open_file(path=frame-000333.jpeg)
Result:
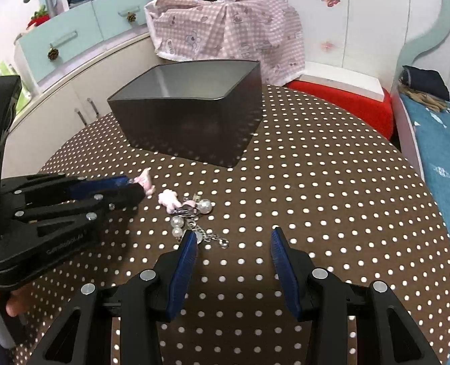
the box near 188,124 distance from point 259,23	35 in
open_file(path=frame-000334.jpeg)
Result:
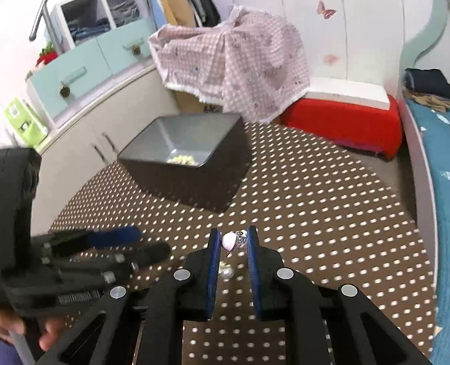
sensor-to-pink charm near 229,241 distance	5 in
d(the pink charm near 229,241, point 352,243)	5 in
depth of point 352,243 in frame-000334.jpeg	6 in
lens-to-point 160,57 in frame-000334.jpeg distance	35 in
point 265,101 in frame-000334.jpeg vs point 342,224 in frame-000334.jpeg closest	point 342,224 in frame-000334.jpeg
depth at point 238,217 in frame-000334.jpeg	8 in
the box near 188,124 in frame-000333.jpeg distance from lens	6 in
